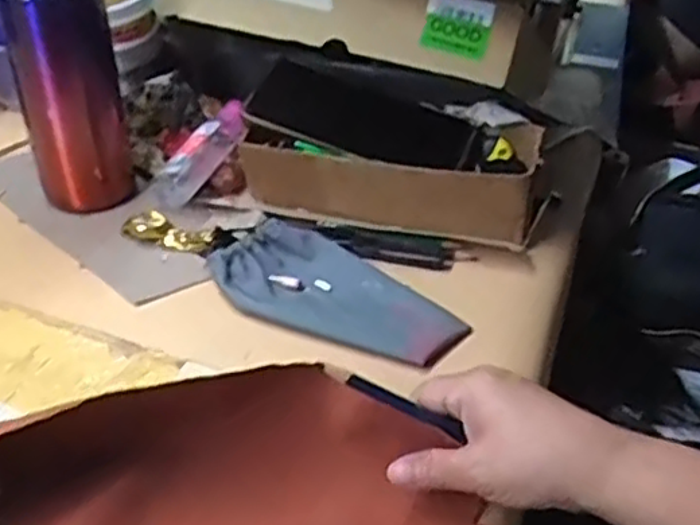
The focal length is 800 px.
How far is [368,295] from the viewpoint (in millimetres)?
543

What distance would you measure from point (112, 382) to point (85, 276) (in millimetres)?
115

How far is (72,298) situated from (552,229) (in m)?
0.353

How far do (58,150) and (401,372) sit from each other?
0.311m

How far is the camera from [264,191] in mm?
621

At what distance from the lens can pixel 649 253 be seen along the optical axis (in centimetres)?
67.9

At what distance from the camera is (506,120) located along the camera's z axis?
0.598 m

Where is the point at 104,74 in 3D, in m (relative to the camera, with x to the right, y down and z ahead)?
(-0.178, -0.136, 0.579)

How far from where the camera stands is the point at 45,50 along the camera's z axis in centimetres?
55.1

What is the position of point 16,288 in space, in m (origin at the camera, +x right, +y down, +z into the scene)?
(-0.234, 0.018, 0.561)

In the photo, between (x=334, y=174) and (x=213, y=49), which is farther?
(x=213, y=49)

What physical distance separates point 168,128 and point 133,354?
237 millimetres

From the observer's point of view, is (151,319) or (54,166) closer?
(151,319)

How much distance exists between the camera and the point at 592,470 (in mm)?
346

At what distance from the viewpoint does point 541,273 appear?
0.573 meters

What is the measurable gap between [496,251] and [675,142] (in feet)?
2.077

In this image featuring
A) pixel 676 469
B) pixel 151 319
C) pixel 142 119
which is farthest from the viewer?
pixel 142 119

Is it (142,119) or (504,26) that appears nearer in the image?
(504,26)

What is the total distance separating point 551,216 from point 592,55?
46.7 cm

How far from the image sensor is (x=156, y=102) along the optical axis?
66.6cm

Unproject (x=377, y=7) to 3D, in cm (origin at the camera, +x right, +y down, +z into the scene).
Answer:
(2.1, -19.6, 61.2)

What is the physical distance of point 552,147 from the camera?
741 mm

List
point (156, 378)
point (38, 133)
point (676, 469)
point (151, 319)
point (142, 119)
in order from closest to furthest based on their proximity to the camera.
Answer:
point (676, 469) → point (156, 378) → point (151, 319) → point (38, 133) → point (142, 119)
